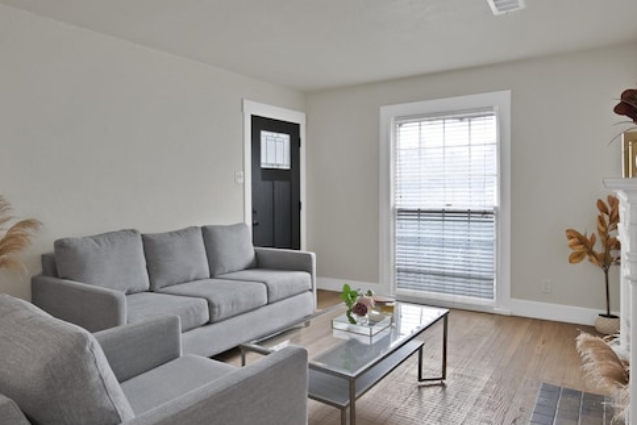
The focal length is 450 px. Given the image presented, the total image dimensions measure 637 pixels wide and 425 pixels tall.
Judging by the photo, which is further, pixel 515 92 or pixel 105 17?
pixel 515 92

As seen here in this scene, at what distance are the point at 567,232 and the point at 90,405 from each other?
4067 mm

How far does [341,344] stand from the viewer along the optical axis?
8.27 ft

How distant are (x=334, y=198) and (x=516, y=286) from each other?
7.22ft

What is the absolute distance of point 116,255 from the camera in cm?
319

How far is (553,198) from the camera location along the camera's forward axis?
436cm

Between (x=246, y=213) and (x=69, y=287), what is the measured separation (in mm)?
2234

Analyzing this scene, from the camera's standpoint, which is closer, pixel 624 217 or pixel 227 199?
pixel 624 217

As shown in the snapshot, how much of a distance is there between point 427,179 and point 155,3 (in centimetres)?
325

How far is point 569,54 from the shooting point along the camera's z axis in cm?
421

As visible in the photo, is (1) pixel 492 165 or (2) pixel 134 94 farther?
(1) pixel 492 165

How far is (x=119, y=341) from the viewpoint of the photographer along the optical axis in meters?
1.95

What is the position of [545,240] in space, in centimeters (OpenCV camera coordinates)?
(214, 26, 444)

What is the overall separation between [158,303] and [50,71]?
1.82 m

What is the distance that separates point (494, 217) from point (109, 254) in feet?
11.7

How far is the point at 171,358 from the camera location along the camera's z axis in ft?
7.15

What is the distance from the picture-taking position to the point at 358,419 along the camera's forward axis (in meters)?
2.54

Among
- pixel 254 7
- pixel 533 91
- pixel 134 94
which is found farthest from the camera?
pixel 533 91

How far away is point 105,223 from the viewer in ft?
11.5

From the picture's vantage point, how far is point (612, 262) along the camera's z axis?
3.99 metres

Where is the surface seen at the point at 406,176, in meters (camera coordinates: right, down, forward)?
(0.97, -0.40, 5.13)

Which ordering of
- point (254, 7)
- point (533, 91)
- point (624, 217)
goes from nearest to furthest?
point (624, 217) < point (254, 7) < point (533, 91)

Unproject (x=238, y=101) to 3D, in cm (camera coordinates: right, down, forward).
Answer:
(-84, -116, 470)
